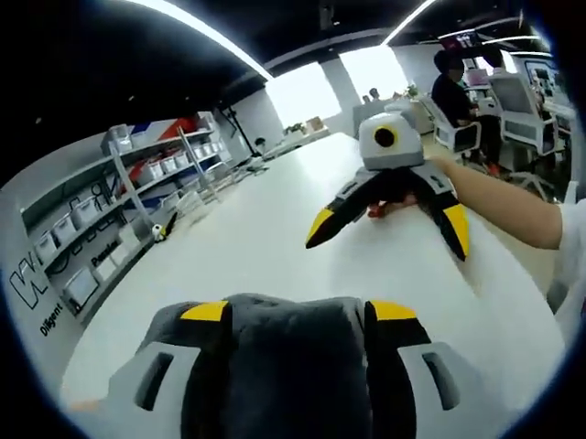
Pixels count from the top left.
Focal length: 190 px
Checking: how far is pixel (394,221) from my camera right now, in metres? 0.240 metres.
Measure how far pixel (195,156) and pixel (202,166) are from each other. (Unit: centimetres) 67.7 centimetres.
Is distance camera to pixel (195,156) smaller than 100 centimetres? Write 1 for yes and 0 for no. 0
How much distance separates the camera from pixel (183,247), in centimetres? 55.7 centimetres.
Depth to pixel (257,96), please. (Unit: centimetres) 498.9 centimetres.
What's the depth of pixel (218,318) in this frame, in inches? 3.4 inches.
